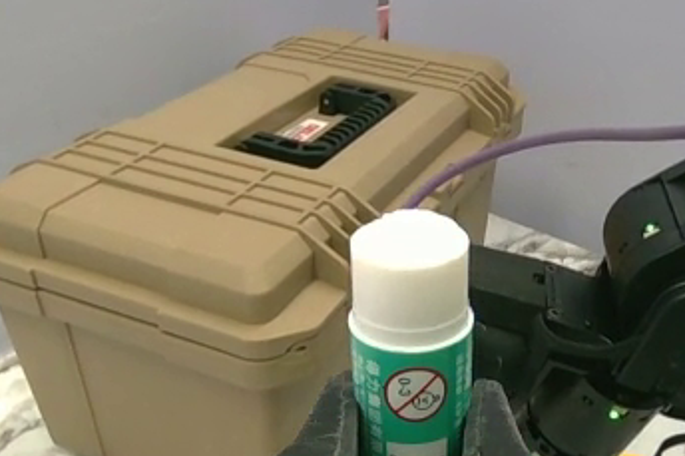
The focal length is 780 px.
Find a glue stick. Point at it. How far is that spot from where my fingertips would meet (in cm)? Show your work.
Where the fingertips would meet: pixel (423, 399), depth ~ 14.9 cm
Glue stick: pixel (409, 259), depth ~ 11.0 cm
Ahead = object depth - fingertip depth = 11.0 - 14.9 = -3.9 cm
Right of the fingertips ~ 0.0 cm
Down from the fingertips ~ -2.5 cm
Straight-line distance = sqrt(ahead**2 + right**2 + down**2) = sqrt((-3.9)**2 + 0.0**2 + (-2.5)**2) = 4.6 cm
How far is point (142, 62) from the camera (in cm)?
70.0
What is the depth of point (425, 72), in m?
0.68
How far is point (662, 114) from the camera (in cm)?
80.4
